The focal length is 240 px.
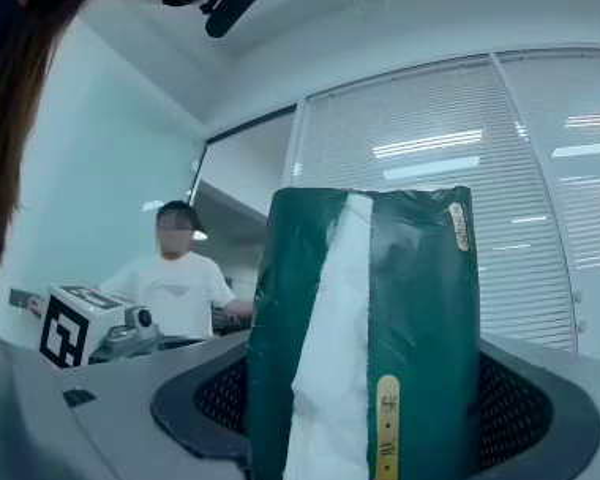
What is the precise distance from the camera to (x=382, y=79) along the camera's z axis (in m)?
1.065

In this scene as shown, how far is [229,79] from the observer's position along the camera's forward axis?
1.970 m

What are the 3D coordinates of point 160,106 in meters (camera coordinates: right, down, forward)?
(-1.048, -0.899, 1.527)

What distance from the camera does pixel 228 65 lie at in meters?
2.140

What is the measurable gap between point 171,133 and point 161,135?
0.253 feet

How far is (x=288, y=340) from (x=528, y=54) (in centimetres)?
156.4

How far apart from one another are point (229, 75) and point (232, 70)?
6.5 cm

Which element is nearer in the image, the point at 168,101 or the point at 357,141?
the point at 357,141

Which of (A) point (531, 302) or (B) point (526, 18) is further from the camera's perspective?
(B) point (526, 18)

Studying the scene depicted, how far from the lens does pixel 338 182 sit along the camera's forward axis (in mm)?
1047

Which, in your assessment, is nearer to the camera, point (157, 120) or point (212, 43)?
point (157, 120)

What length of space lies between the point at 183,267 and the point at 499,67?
1904 millimetres

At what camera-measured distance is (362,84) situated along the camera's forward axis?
1.126 m

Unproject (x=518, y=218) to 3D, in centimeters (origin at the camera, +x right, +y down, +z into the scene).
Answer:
(72.5, -5.5, 58.3)

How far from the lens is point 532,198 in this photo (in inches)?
22.11

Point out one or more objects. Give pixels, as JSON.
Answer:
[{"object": "green packet", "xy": [406, 332]}]

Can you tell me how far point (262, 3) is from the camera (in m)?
1.470

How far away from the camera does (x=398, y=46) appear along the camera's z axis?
1054mm
